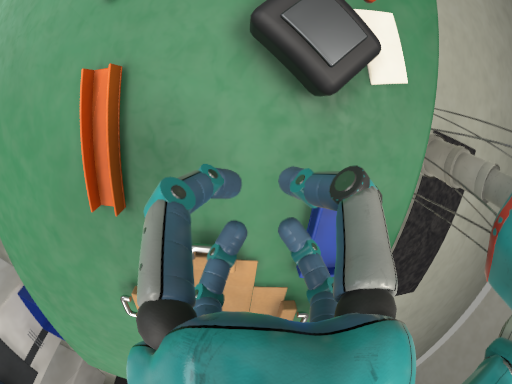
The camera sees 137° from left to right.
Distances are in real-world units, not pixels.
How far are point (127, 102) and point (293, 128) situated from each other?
215 millimetres

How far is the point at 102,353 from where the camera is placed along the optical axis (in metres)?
0.505

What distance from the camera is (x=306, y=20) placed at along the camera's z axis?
0.483 ft

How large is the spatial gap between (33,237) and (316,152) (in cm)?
61.2

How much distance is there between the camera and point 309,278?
11.1 centimetres

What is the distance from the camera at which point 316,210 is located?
27.5 cm

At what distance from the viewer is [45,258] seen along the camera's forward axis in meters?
0.318

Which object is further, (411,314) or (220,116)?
(411,314)

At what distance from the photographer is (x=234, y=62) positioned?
217mm

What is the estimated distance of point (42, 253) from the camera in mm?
313

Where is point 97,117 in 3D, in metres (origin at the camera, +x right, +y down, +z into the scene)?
(-0.214, -0.101, 0.223)

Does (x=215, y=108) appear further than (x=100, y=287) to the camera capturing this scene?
No

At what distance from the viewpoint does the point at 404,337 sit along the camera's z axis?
0.029m

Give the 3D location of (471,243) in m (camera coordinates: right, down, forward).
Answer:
(2.618, 0.626, 1.608)

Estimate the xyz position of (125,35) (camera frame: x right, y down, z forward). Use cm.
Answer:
(-16.8, -20.1, 18.8)

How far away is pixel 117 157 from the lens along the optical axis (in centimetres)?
24.1

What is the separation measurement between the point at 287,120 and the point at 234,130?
65 mm

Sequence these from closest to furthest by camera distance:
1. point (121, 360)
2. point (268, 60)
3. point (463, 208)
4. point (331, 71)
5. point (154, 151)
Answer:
point (331, 71) < point (268, 60) < point (154, 151) < point (121, 360) < point (463, 208)

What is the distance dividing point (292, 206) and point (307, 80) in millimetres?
166

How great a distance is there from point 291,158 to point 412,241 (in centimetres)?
176.9

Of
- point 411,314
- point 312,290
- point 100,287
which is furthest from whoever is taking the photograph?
point 411,314

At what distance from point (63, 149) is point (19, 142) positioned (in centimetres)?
14.7

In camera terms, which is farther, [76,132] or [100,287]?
[100,287]
